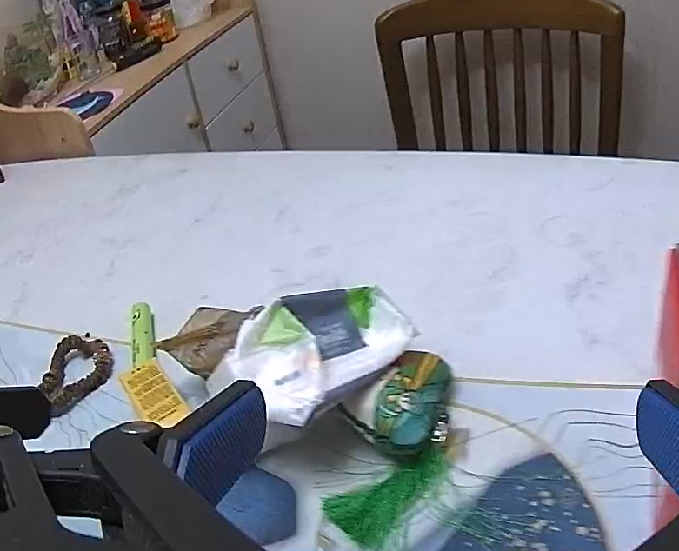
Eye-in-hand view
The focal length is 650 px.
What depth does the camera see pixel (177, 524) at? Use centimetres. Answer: 6.9
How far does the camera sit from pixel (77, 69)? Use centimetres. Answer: 111.9
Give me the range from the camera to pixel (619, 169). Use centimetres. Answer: 57.5
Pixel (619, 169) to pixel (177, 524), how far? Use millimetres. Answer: 594
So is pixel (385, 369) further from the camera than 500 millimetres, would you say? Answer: no
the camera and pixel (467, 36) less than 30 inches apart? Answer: no
